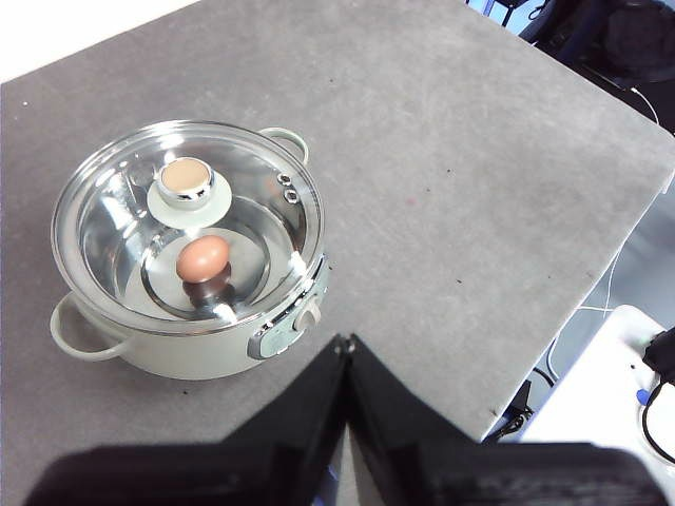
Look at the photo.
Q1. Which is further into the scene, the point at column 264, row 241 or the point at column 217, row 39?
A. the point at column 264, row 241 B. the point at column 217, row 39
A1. B

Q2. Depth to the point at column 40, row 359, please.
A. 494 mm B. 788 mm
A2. A

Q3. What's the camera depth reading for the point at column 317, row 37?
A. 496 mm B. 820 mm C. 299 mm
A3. B

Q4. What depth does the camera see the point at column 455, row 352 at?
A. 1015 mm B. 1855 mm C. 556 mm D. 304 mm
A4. C

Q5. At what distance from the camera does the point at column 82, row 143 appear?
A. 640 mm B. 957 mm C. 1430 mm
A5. A

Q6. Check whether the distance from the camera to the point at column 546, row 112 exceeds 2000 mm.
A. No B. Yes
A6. A

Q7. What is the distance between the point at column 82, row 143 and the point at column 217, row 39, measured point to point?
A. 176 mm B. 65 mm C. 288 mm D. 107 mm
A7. C

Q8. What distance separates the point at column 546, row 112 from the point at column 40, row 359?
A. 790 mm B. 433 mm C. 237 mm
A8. A

